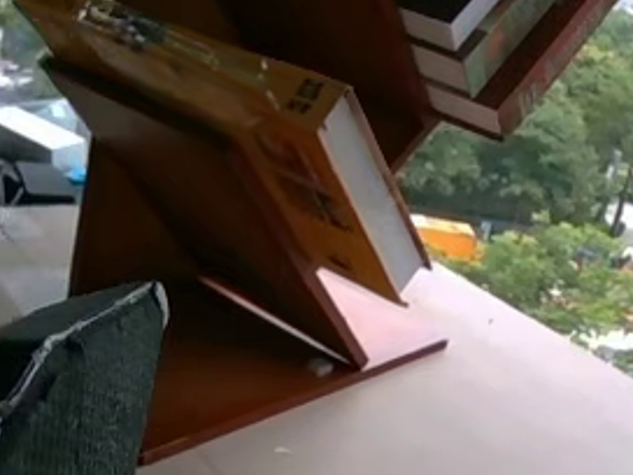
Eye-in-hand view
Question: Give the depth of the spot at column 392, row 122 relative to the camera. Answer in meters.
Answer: 0.505 m

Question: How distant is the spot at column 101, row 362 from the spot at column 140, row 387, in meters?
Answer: 0.012 m

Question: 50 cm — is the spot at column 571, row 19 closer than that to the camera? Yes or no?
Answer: Yes

